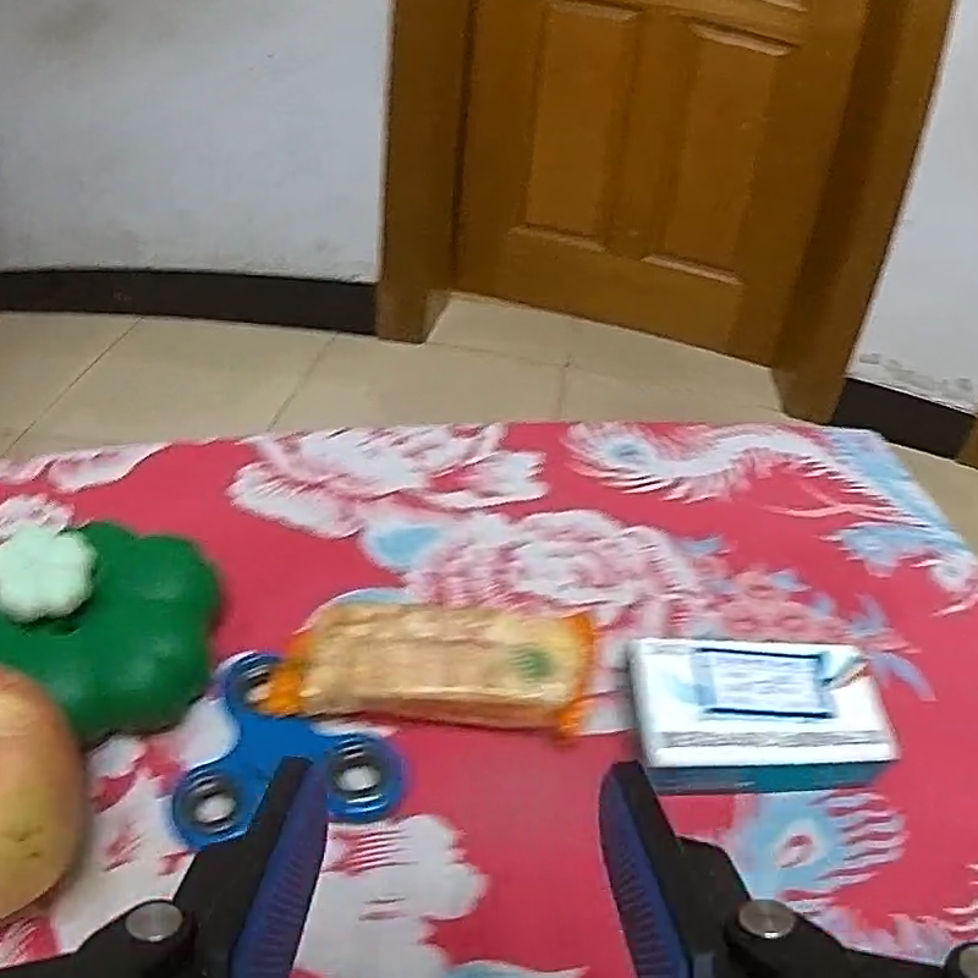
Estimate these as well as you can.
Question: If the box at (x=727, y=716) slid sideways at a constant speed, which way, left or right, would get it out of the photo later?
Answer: left

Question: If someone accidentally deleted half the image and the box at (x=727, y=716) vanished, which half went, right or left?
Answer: right

